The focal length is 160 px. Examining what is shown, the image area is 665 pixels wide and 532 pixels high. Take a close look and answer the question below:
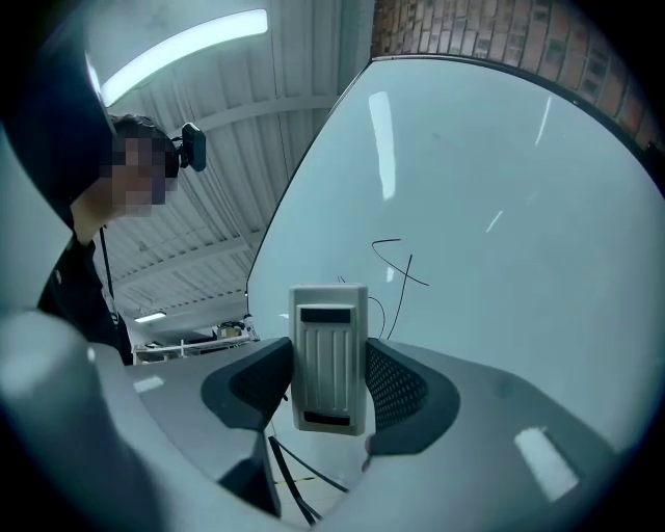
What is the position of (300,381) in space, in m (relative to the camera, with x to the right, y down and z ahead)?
(-0.021, 0.076, 0.086)

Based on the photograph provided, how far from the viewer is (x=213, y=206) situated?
5.221 feet

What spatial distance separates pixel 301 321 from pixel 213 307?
4.936m

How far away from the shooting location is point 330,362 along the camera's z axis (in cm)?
8.8

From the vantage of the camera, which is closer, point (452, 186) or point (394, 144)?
point (452, 186)

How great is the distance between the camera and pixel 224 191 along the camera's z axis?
1540 millimetres

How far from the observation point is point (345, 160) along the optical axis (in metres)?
0.283

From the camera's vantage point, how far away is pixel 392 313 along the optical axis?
0.593 ft

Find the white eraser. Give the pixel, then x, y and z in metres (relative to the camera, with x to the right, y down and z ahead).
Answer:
(328, 353), at (-0.003, 0.055, 0.089)

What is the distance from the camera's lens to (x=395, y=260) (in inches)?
7.30

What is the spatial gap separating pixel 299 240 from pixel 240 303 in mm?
4590

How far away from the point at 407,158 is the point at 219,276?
3780 mm

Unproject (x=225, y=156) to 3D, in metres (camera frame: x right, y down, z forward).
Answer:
(-1.083, -1.091, 1.221)

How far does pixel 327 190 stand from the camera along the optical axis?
319mm

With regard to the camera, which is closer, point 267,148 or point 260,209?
point 267,148

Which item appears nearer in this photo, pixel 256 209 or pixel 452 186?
pixel 452 186

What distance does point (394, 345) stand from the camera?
0.259 feet

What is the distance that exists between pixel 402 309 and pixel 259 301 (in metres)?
0.714
